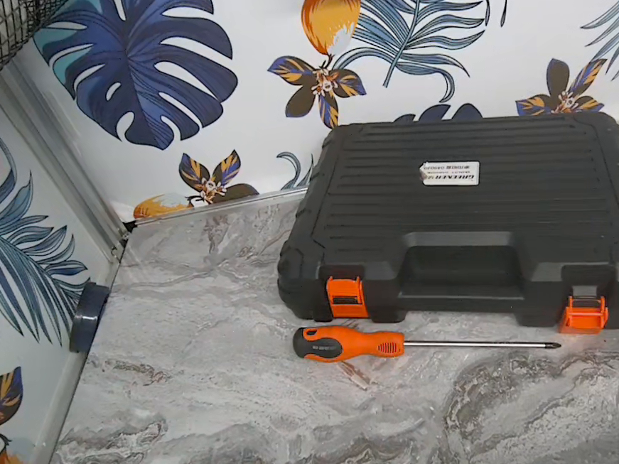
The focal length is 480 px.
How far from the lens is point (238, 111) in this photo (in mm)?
692

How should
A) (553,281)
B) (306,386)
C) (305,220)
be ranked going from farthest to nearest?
1. (305,220)
2. (306,386)
3. (553,281)

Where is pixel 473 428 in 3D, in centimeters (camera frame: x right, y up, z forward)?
(14.3, -16.0, 38.5)

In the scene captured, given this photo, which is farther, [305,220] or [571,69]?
[571,69]

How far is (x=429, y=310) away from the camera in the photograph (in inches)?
17.74

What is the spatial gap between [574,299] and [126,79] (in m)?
0.581

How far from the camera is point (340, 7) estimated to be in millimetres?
613

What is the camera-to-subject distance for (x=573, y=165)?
0.487m

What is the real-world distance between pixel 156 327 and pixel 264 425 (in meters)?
0.198

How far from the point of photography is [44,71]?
2.165 ft

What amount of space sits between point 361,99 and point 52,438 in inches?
20.79

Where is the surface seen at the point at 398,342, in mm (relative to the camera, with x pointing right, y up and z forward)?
(88, -100, 449)

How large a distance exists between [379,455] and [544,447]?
5.44 inches

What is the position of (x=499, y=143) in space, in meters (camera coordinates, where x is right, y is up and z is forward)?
(0.227, 0.098, 0.548)

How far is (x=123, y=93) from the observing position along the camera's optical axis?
2.221ft

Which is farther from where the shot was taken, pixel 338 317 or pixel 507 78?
pixel 507 78

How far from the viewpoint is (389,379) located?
1.460 feet

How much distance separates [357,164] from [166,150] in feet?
0.954

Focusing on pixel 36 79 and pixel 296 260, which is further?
pixel 36 79

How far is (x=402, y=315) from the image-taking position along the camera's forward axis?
47.4 centimetres

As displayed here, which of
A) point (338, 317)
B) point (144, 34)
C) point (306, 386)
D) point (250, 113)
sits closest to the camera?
point (306, 386)

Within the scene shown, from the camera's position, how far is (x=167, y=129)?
2.322ft

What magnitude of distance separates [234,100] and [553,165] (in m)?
0.418
